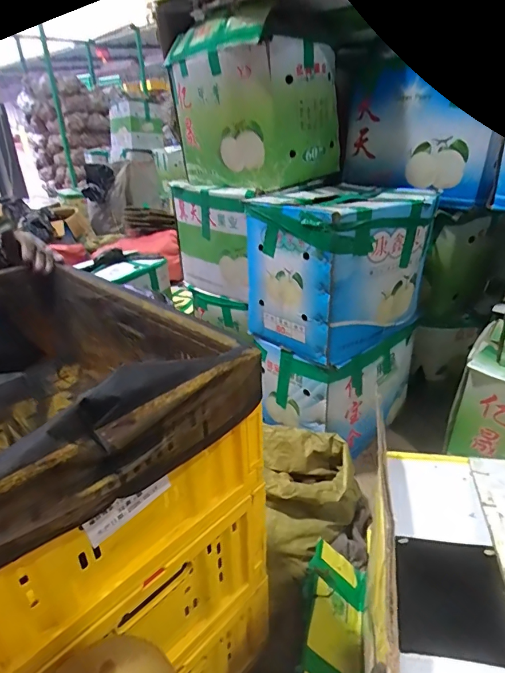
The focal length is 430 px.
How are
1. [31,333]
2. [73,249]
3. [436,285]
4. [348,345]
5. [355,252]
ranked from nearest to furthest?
[31,333]
[355,252]
[348,345]
[436,285]
[73,249]

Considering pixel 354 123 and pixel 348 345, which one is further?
pixel 354 123

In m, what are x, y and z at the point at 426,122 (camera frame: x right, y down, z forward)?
(0.483, -0.596, 1.187)

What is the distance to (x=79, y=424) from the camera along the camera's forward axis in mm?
379

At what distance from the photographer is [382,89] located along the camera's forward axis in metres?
1.247

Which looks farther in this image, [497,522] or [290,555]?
[290,555]

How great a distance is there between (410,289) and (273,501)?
628 millimetres

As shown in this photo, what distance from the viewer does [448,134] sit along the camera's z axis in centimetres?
114.0

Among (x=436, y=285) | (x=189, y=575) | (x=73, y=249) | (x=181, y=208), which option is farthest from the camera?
(x=73, y=249)

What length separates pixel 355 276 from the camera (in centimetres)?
97.6

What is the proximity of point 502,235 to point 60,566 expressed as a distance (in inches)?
58.17

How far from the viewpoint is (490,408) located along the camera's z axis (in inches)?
40.00

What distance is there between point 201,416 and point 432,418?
47.98 inches

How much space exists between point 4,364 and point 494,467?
2.914ft

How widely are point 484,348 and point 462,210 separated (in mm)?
394

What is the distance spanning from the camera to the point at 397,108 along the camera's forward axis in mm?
1237

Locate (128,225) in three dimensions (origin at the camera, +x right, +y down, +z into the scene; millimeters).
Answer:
(-716, -640, 2466)

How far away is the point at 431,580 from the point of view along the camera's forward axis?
590 mm

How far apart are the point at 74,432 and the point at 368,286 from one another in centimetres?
79.1

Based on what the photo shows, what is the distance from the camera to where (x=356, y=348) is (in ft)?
3.495

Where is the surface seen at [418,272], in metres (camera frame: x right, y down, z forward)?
(0.431, -0.166, 1.112)

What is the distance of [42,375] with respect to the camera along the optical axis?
0.804m

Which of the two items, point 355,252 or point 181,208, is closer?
point 355,252
